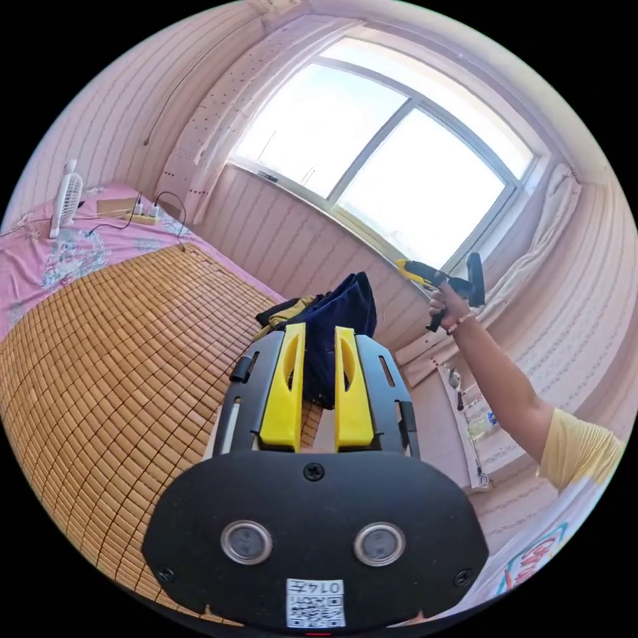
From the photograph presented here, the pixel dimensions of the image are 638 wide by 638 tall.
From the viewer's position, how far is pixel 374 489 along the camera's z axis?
1.58 inches

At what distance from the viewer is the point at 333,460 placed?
4.9 centimetres

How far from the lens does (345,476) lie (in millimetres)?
44

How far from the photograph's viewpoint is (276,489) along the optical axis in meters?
0.04

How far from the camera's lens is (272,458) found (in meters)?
0.05

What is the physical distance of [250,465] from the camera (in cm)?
4.5

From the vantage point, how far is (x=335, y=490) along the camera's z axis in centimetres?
4.0
